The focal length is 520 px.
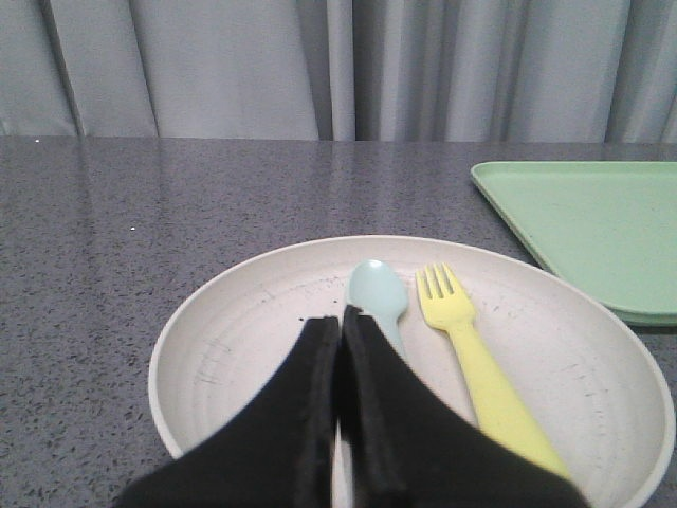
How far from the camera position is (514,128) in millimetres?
661

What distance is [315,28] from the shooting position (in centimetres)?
60.2

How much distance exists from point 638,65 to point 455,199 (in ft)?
1.150

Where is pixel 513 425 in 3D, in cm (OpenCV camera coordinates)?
(6.4, 7.2, 19.2)

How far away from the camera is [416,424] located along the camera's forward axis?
0.073m

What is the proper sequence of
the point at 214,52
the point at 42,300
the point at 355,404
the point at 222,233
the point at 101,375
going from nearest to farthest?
the point at 355,404 < the point at 101,375 < the point at 42,300 < the point at 222,233 < the point at 214,52

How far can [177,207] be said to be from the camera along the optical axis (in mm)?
424

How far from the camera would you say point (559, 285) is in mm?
261

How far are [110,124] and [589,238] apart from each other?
53.5 cm

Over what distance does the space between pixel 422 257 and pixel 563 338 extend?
0.290ft

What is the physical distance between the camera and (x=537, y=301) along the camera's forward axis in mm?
268

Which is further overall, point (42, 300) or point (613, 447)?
point (42, 300)

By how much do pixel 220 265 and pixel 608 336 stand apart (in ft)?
0.733

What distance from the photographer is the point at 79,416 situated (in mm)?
212

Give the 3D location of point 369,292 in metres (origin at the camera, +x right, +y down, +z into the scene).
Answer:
(0.017, 0.034, 0.282)

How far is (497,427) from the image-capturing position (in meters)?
0.192

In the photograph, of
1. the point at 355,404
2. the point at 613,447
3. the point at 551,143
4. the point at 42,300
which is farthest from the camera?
the point at 551,143

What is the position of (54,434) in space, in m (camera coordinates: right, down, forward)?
(-0.111, 0.079, 0.203)

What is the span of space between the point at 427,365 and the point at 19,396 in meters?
0.178

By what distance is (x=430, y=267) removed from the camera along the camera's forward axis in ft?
0.991

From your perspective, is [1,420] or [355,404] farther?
[1,420]

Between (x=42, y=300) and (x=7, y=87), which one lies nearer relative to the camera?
(x=42, y=300)

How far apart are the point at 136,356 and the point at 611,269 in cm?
28.3
